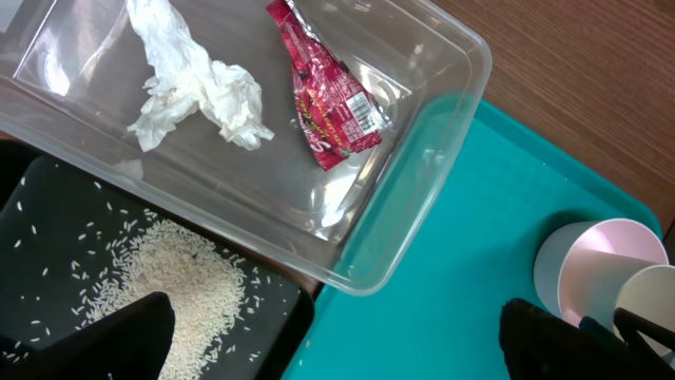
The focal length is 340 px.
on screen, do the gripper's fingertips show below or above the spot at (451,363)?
above
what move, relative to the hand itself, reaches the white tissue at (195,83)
left: 9.9 cm; up: 3.5 cm; forward: 17.6 cm
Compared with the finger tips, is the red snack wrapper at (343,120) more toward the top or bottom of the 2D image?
top
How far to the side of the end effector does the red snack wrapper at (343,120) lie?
right: 0.5 cm
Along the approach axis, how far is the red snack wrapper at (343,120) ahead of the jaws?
~20.9 cm
